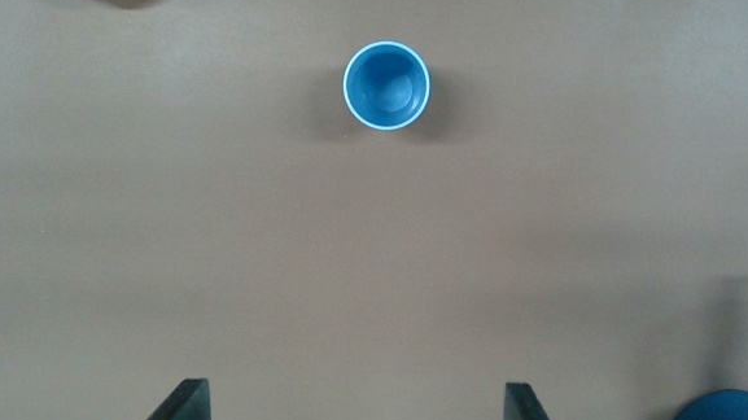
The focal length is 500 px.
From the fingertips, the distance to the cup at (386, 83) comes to 438 millimetres.
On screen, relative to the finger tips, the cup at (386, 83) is higher.
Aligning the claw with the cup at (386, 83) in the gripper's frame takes 6 millimetres right and 155 millimetres up.
